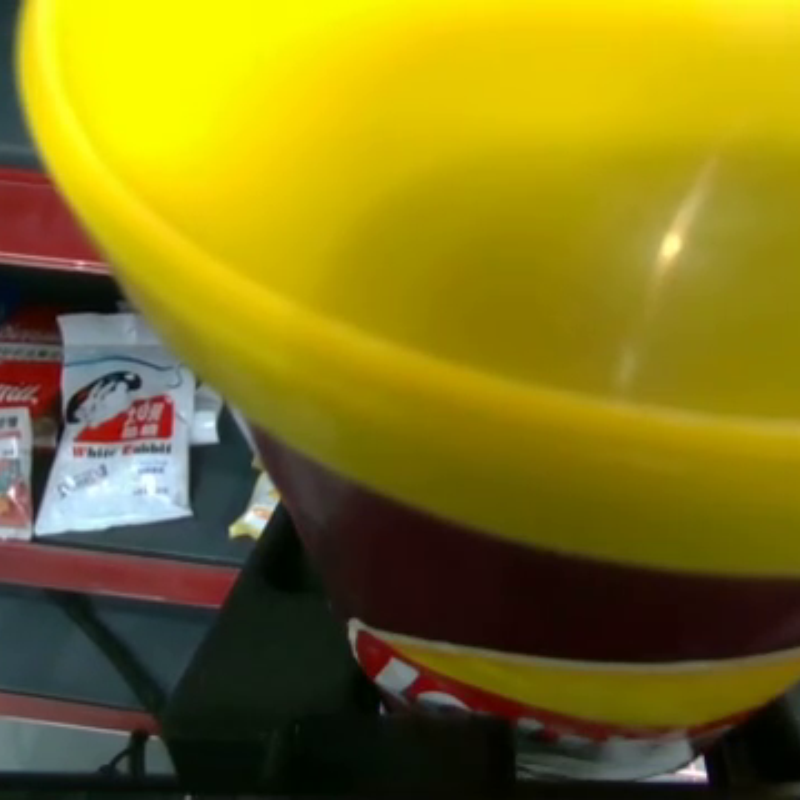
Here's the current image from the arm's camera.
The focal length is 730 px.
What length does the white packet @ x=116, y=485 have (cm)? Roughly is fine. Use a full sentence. End to end, the white packet @ x=116, y=485 spans about 21 centimetres.
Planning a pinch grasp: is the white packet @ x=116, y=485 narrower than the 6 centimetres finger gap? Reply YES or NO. NO
